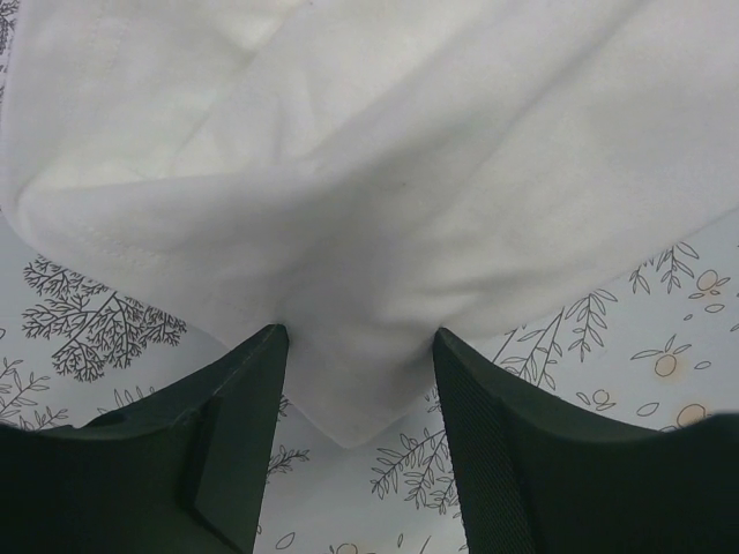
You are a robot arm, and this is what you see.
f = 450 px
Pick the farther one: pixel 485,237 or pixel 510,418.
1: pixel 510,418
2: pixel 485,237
2: pixel 485,237
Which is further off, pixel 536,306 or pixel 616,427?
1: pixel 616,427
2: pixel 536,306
2: pixel 536,306
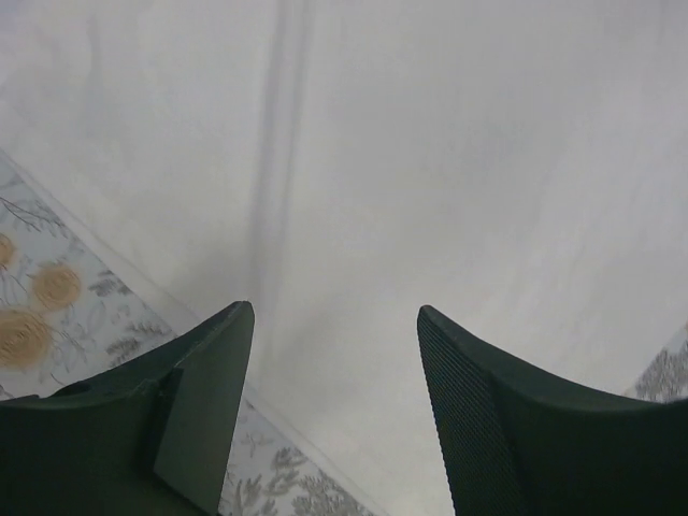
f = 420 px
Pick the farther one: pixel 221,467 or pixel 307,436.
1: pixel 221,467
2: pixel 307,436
2: pixel 307,436
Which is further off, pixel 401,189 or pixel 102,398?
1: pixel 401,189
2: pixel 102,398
1: pixel 401,189
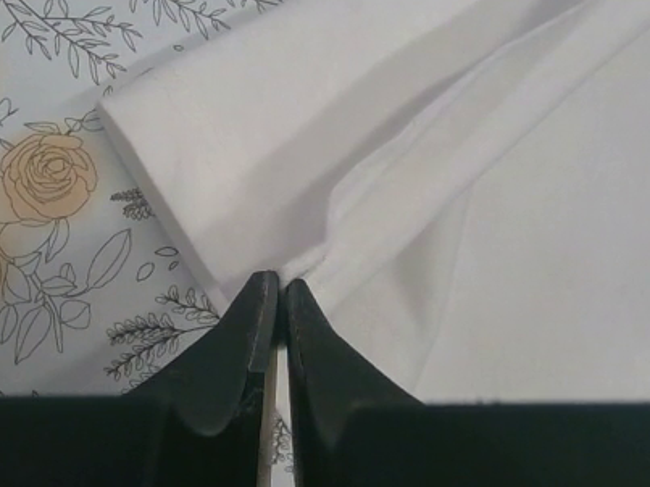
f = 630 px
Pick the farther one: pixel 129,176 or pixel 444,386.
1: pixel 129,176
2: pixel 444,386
2: pixel 444,386
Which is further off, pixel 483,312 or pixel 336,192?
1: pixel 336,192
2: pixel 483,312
2: pixel 483,312
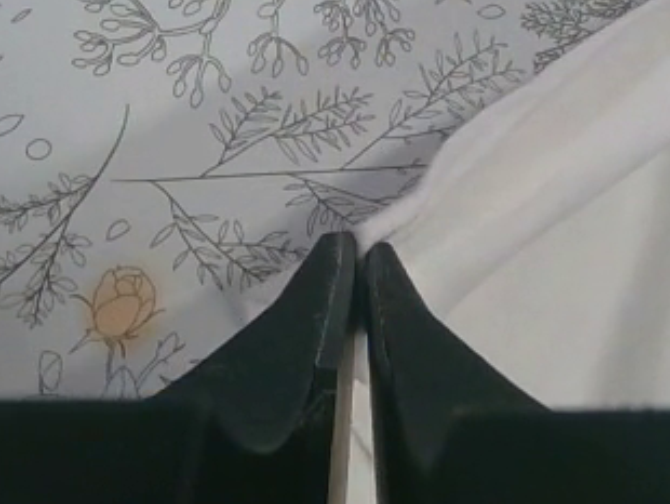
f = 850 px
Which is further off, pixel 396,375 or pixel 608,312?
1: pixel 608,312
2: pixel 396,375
1: pixel 608,312
